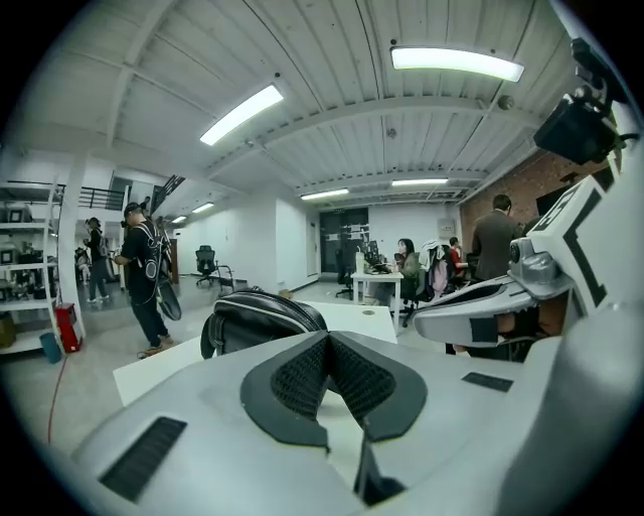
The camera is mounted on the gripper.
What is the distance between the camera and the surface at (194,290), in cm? It's roughly 307.8 cm from the lens.
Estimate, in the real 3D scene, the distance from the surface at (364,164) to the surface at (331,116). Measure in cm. About 156.8 cm apart.
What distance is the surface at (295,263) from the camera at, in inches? Estimated at 159.3 in.
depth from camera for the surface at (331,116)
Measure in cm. Its depth is about 149.4 cm.
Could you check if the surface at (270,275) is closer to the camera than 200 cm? no
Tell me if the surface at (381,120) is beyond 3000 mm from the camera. no
